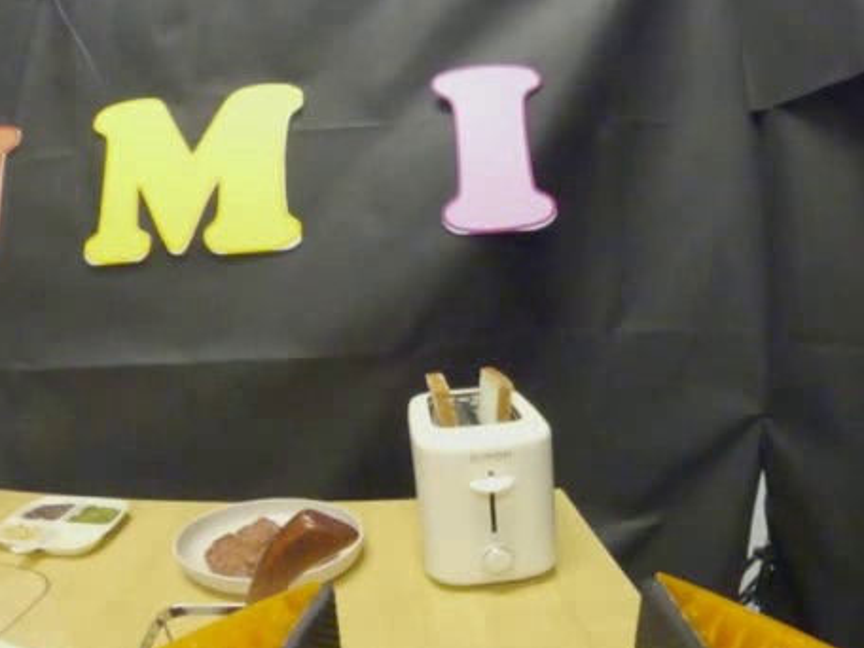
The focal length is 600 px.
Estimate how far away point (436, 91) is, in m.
0.83
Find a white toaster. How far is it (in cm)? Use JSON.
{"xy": [482, 463], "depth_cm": 49.7}
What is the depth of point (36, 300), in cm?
76.5
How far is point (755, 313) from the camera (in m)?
0.88
